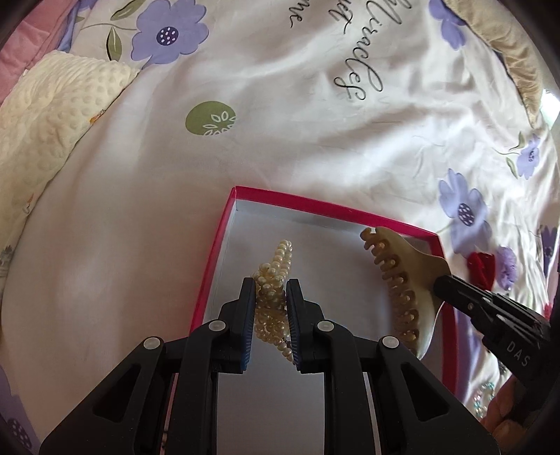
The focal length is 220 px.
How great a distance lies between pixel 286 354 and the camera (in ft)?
0.383

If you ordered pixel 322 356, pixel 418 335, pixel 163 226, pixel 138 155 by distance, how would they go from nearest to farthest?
pixel 322 356 → pixel 418 335 → pixel 163 226 → pixel 138 155

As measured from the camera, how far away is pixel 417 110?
0.244 m

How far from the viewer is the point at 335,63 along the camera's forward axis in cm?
22.6

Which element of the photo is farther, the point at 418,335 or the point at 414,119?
the point at 414,119

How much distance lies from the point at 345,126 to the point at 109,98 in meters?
0.324

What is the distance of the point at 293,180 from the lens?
0.193 m

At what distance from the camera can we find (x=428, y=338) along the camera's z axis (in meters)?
0.114

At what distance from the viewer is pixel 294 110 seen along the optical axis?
22.8cm

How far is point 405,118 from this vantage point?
9.52 inches

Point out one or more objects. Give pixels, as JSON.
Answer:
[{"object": "cream bobbled blanket", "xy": [46, 139]}, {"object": "red velvet bow", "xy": [483, 266]}]

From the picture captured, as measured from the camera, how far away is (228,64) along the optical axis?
0.231 m

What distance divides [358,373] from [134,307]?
0.142 meters

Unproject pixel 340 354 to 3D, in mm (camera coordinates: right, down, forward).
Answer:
(24, 43, 64)

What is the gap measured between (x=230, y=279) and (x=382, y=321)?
127 millimetres

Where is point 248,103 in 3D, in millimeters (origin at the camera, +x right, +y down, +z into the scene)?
(-26, -151, 226)

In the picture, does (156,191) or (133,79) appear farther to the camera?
(133,79)

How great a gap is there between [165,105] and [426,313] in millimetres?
337
